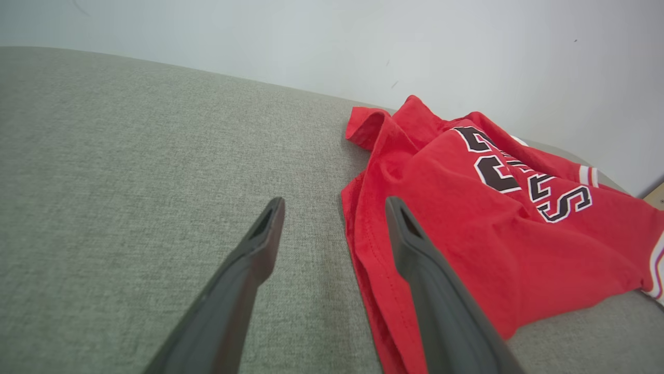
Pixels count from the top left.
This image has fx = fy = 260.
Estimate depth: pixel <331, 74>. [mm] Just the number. 493
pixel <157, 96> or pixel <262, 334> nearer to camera pixel <262, 334>
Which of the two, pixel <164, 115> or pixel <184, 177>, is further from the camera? pixel <164, 115>
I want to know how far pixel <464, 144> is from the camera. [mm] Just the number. 230
